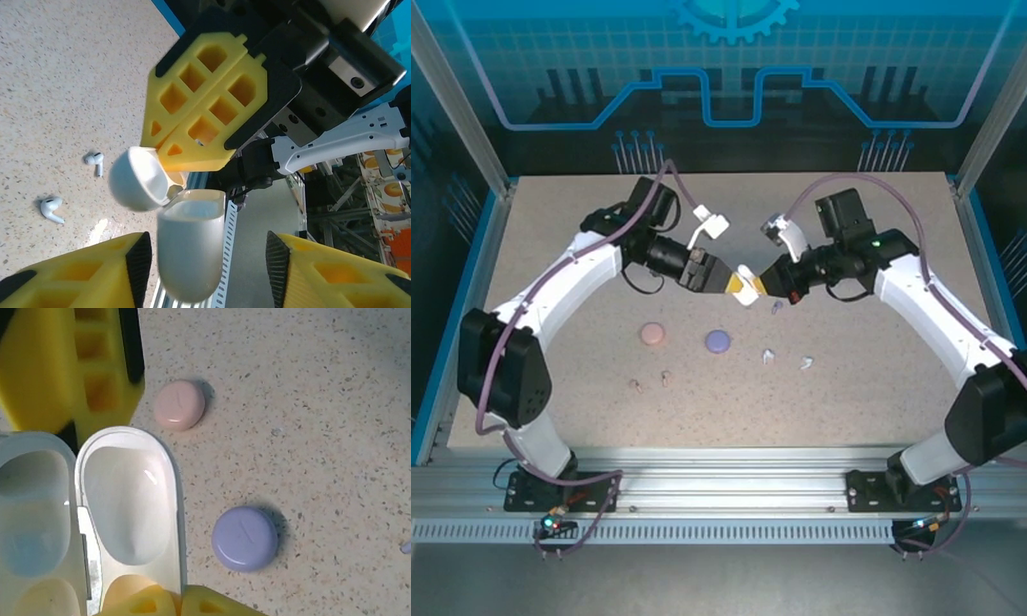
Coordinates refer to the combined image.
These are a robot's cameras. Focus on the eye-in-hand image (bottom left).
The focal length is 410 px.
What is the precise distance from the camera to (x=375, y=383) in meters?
0.33

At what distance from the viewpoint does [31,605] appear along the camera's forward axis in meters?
0.08

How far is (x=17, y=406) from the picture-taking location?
0.11m

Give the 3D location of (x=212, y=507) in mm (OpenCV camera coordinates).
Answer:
(5, 37, 343)

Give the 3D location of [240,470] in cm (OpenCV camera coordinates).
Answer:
(2.8, 0.7, 34.5)

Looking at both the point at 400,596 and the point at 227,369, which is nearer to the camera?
the point at 400,596

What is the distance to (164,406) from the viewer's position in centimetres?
37.3

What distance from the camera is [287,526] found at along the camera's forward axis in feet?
1.04

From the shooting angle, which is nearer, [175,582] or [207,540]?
[175,582]

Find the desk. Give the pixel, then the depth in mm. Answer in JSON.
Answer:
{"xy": [362, 325], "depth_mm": 353}

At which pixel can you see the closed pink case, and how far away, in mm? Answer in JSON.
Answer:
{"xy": [179, 404], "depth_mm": 367}

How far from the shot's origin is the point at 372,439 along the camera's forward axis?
1.040ft

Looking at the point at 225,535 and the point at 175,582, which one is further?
the point at 225,535

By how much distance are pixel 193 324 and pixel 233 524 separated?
0.22m

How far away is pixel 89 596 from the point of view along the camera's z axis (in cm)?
9.0

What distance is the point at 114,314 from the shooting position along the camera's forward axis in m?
0.11

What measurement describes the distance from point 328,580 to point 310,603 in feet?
0.07

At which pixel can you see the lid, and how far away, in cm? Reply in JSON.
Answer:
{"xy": [133, 499], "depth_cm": 8.4}

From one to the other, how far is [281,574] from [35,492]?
9.95 inches

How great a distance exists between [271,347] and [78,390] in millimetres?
305
